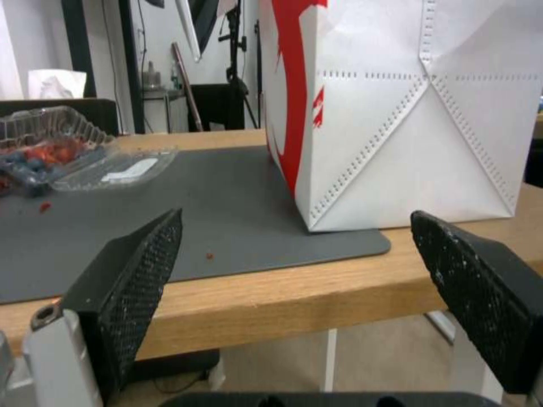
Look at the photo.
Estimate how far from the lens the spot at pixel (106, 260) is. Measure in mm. ~82 millimeters
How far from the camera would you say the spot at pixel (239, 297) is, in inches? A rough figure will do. ~6 inches
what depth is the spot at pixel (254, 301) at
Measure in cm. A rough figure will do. ~16 centimeters
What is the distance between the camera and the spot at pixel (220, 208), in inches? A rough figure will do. ~11 inches
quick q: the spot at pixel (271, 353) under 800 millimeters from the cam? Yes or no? No
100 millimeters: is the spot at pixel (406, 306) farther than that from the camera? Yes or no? Yes
